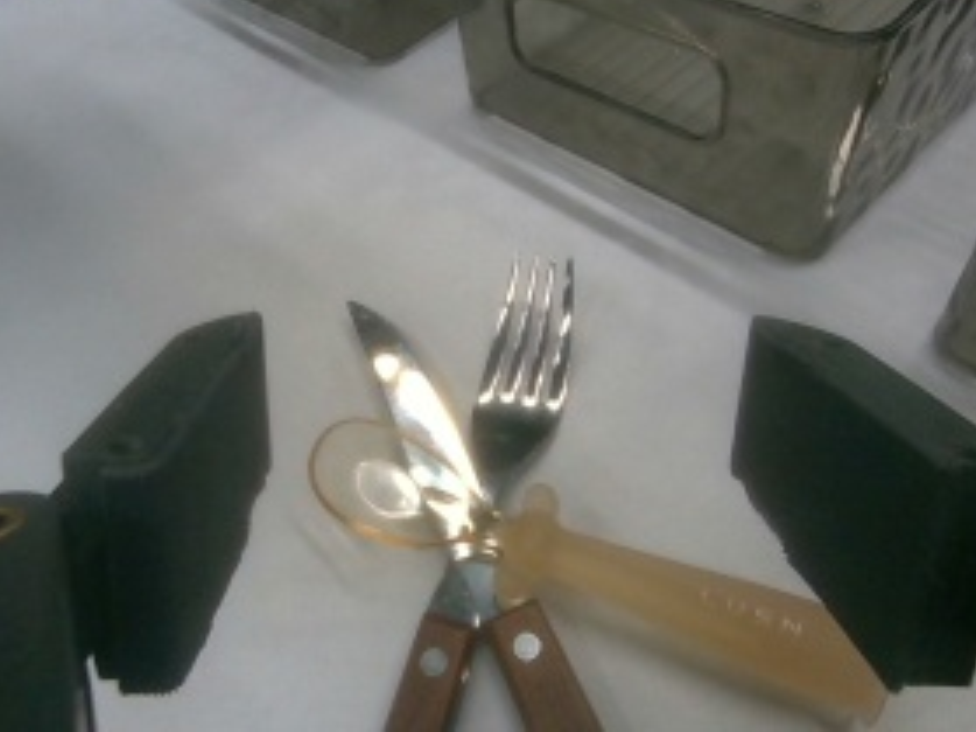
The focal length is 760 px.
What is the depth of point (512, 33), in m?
0.263
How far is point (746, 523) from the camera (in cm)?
18.2
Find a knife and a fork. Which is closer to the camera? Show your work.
Knife: pixel (467, 618), depth: about 17.0 cm
Fork: pixel (522, 380), depth: about 21.8 cm
Compare the depths: 17.0 < 21.8
Answer: knife
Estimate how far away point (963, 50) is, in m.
0.221
